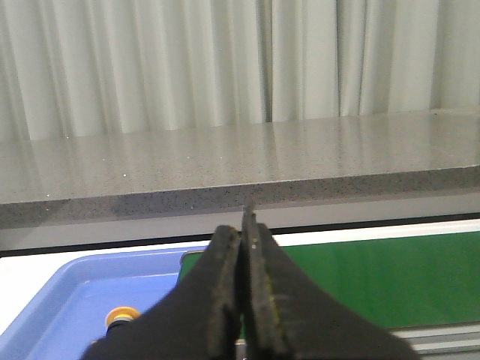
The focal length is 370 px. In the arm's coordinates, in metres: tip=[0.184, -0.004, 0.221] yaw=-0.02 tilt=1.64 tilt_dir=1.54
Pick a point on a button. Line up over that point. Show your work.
Button: at (122, 316)
Going straight down, the gripper lands: below the picture
Error right in the picture ≈ -0.130 m
Error up in the picture ≈ 0.225 m
Picture right, in the arm's axes = (cos(yaw), sin(yaw)) = (cos(-0.02), sin(-0.02)) = (1.000, -0.020)
Picture up, in the arm's axes = (-sin(yaw), cos(yaw)) = (0.020, 1.000)
Move = error right * picture right + error up * picture up = -0.130 * (1.000, -0.020) + 0.225 * (0.020, 1.000) = (-0.126, 0.228) m
Target = tip + move = (0.184, -0.004) + (-0.126, 0.228) = (0.058, 0.224) m
Length of the move = sqrt((-0.126)^2 + 0.228^2) = 0.260 m
Lined up before the move (within 0.02 m)? 0.260 >= 0.02, so no
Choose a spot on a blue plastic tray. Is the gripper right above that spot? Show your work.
Blue plastic tray: at (67, 299)
Going straight down, the gripper lands: below the picture
Error right in the picture ≈ -0.228 m
Error up in the picture ≈ 0.310 m
Picture right, in the arm's axes = (cos(yaw), sin(yaw)) = (cos(-0.02), sin(-0.02)) = (1.000, -0.020)
Picture up, in the arm's axes = (-sin(yaw), cos(yaw)) = (0.020, 1.000)
Move = error right * picture right + error up * picture up = -0.228 * (1.000, -0.020) + 0.310 * (0.020, 1.000) = (-0.222, 0.315) m
Target = tip + move = (0.184, -0.004) + (-0.222, 0.315) = (-0.038, 0.311) m
Length of the move = sqrt((-0.222)^2 + 0.315^2) = 0.385 m
Lined up (within 0.02 m)? 0.385 >= 0.02, so no
